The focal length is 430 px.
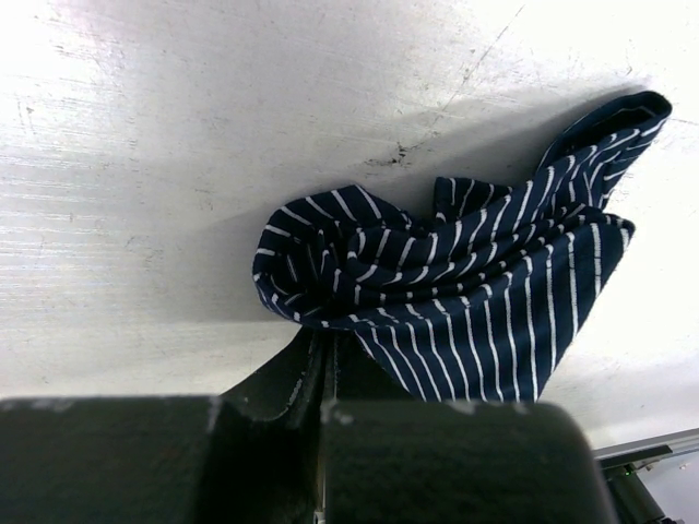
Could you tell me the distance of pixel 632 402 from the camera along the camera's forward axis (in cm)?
34.6

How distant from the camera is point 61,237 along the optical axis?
0.336 ft

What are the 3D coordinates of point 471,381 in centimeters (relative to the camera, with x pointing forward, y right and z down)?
(16.5, 4.8, 4.4)

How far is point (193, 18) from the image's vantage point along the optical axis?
0.078 metres

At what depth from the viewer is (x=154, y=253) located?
4.46 inches

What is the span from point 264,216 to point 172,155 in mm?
28

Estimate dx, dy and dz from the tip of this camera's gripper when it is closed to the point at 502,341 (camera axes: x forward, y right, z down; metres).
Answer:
(0.002, 0.060, 0.009)

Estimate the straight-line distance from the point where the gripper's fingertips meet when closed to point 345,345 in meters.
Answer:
0.043

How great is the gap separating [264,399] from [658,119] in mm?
127

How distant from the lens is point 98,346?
13.2cm

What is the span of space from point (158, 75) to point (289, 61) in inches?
1.03

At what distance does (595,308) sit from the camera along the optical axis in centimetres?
20.7

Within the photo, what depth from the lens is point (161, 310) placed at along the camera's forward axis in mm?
129

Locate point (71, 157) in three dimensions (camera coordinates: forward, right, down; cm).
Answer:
(9.0, -5.8, -2.3)

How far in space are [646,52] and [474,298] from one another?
7.8 cm

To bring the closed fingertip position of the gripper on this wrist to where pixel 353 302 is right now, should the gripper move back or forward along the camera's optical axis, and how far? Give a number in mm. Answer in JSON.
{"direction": "back", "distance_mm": 26}

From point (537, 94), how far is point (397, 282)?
2.42 inches

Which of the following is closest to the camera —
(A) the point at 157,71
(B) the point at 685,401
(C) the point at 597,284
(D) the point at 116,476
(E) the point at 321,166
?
(D) the point at 116,476

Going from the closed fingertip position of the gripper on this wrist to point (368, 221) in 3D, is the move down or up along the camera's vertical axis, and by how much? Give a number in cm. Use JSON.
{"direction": "up", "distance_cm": 3.0}

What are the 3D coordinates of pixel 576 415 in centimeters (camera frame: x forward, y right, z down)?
(33.1, 17.8, 11.5)

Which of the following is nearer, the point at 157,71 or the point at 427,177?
the point at 157,71

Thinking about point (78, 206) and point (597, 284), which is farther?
point (597, 284)

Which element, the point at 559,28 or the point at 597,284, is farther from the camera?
the point at 597,284

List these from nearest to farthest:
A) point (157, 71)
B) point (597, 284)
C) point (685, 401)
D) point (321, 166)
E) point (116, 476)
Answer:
1. point (116, 476)
2. point (157, 71)
3. point (321, 166)
4. point (597, 284)
5. point (685, 401)

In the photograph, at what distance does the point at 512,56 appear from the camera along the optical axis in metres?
0.101

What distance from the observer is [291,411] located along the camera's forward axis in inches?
2.63

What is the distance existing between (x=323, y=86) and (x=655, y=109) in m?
0.095
